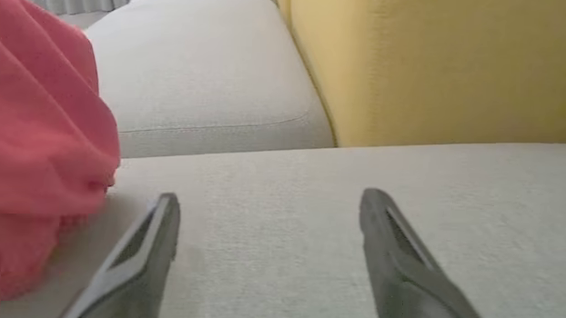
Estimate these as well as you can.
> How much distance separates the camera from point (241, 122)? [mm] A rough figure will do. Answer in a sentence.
Point (241, 122) is at a depth of 613 millimeters.
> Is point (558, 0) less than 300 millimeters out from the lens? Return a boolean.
False
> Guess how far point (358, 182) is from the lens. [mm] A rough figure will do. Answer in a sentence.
Relative to the camera, point (358, 182) sits at a depth of 371 millimeters.
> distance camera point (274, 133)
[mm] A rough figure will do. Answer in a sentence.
Relative to the camera, point (274, 133) sits at a depth of 615 millimeters.
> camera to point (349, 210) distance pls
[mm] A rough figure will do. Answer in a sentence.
Measured from the camera, point (349, 210) is 330 millimeters away.
